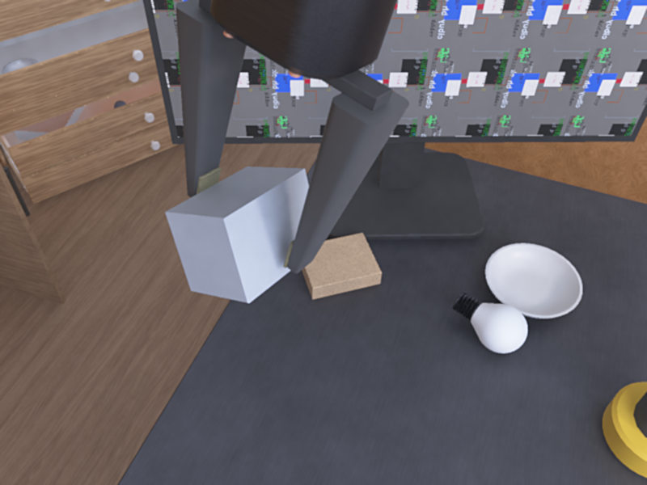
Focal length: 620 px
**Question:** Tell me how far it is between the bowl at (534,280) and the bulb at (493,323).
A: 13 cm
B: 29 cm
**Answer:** A

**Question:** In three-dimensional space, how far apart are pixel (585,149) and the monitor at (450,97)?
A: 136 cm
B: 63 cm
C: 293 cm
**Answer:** B

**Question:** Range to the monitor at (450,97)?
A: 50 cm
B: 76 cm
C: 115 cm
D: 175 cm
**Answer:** B

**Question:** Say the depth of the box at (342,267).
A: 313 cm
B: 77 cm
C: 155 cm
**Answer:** B

